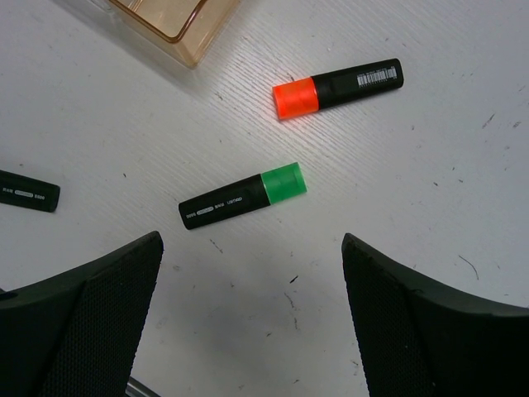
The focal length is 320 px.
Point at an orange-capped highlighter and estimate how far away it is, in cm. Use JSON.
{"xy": [312, 94], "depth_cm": 25.2}
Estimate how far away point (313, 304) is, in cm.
28.3
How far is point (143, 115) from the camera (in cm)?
26.8
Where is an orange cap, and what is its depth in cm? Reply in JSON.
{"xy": [296, 97], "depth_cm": 25.3}
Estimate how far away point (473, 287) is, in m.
0.282
